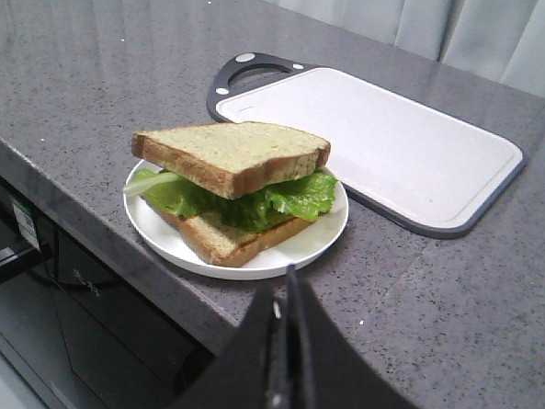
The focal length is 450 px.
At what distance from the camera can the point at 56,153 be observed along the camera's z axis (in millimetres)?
425

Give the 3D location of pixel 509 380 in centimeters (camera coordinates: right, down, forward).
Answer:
(15.0, 11.1, 29.0)

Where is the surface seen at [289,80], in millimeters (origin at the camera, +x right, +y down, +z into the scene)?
(24, -169, 612)

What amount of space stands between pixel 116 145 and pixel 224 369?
407mm

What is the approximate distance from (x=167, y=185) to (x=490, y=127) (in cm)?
44.7

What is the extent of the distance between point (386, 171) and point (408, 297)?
0.524ft

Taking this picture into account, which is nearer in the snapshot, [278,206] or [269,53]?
[278,206]

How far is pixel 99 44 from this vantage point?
2.110 ft

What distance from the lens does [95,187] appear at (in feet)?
1.285

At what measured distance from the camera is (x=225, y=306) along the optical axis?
1.007 ft

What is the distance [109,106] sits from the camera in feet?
1.664

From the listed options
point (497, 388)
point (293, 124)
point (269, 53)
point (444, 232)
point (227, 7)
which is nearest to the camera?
point (497, 388)

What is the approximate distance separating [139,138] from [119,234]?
76 millimetres

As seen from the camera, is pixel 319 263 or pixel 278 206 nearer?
pixel 278 206

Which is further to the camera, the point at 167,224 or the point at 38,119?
the point at 38,119

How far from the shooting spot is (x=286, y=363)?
101mm

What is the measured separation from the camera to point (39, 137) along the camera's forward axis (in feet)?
1.453

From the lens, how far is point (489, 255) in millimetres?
384

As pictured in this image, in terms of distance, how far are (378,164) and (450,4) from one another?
16.38 inches

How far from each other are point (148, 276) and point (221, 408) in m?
0.296

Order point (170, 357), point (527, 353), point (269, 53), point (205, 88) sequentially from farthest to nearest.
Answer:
1. point (269, 53)
2. point (205, 88)
3. point (170, 357)
4. point (527, 353)

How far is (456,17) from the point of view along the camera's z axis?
0.728 meters

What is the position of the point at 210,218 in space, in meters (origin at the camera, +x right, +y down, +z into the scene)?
(-0.047, 0.010, 0.342)
